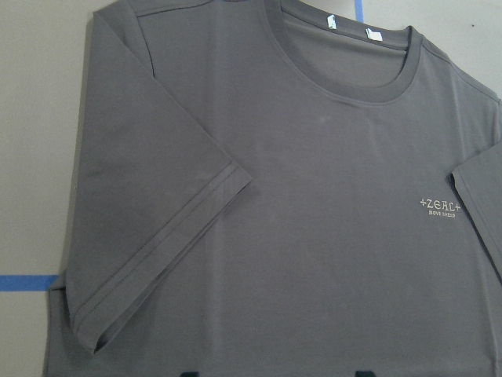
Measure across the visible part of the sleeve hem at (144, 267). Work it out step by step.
True size ~ 16.9 cm
Edge pixels: (80, 341), (236, 163)
Size in pixels = sqrt((236 - 80)**2 + (341 - 163)**2) = 237 px
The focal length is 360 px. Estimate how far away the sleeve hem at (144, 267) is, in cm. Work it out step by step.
Depth = focal length * true size / size in pixels = 360 * 16.9 / 237 = 25.7 cm
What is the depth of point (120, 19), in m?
0.302
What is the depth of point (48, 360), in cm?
22.9
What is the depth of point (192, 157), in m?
0.294
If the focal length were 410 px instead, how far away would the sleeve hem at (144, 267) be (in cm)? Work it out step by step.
Depth = focal length * true size / size in pixels = 410 * 16.9 / 237 = 29.2 cm
